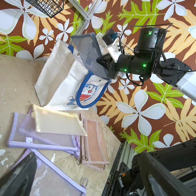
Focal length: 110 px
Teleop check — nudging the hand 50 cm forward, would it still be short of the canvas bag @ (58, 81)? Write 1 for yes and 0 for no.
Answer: 0
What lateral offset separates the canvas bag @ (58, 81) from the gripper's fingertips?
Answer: left: 119 mm
